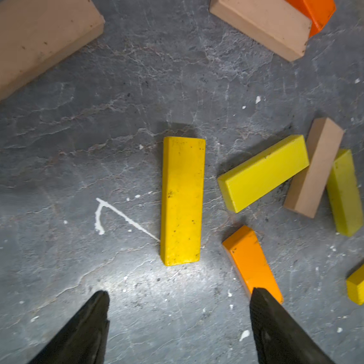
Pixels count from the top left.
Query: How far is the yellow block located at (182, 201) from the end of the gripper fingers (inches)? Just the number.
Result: 2.9
